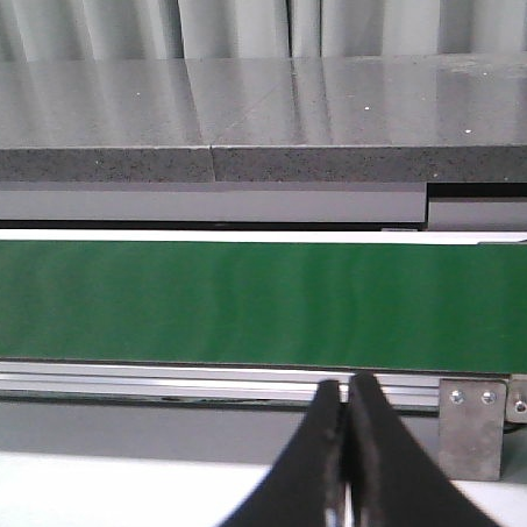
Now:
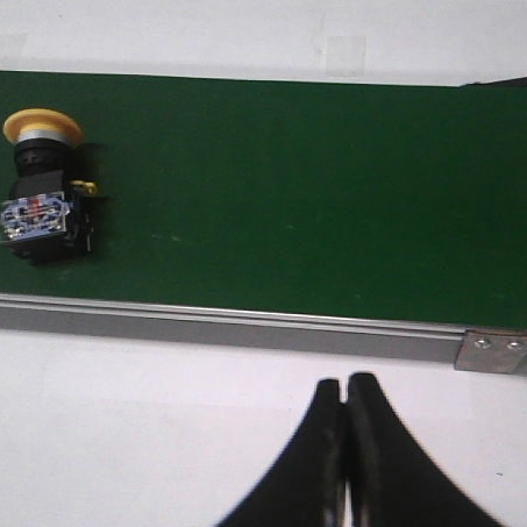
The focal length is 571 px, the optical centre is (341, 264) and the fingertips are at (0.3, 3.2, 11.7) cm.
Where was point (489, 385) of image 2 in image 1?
[476, 491]
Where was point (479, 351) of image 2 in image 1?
[458, 423]
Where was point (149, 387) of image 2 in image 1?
[103, 498]
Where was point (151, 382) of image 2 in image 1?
[106, 493]
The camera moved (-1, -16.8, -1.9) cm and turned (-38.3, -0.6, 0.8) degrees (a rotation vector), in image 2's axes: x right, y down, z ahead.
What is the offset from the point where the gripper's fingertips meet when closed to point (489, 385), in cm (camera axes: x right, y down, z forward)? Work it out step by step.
Same point in image 1: (476, 491)
Lens distortion: small
Without the rotation = (476, 491) rotated by (38.3, 0.6, -0.8) degrees = (479, 92)
Disparity in y = 92 − 385 = -293 px
Pixels from centre = 92 − 264 = -172 px
Depth = (focal length × move down − pixels from centre × move ahead) ÷ disparity = (571 × (-16.8) − (-172) × (-1.9)) ÷ (-293) = (-9592.8 − 326.8) ÷ (-293) = -9919.6 ÷ (-293) = 33.9 cm
Right of the camera = (x − centre x) × depth ÷ focal length = (489 − 341) × 33.9 ÷ 571 = 8.8 cm
Down from the camera = (y − centre y) × depth ÷ focal length = (385 − 264) × 33.9 ÷ 571 = 7.2 cm
From the fingertips = (right, down, depth) − fingertips = (8.8, 7.2, 33.9) − (0.3, 3.2, 11.7) = (8.5, 4.0, 22.2) cm
Would closing now pinch that exact spot? no
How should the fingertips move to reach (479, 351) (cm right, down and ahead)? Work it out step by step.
Same point in image 1: (458, 423)
Lens distortion: small
Without the rotation = (458, 423) rotated by (38.3, 0.6, -0.8) degrees = (469, 23)
Disparity in y = 23 − 351 = -328 px
Pixels from centre = 23 − 264 = -241 px
Depth = (focal length × move down − pixels from centre × move ahead) ÷ disparity = (571 × (-16.8) − (-241) × (-1.9)) ÷ (-328) = (-9592.8 − 457.9) ÷ (-328) = -10050.7 ÷ (-328) = 30.6 cm
Right of the camera = (x − centre x) × depth ÷ focal length = (479 − 341) × 30.6 ÷ 571 = 7.4 cm
Down from the camera = (y − centre y) × depth ÷ focal length = (351 − 264) × 30.6 ÷ 571 = 4.7 cm
From the fingertips = (right, down, depth) − fingertips = (7.4, 4.7, 30.6) − (0.3, 3.2, 11.7) = (7.1, 1.5, 18.9) cm
Would closing now pinch that exact spot? no
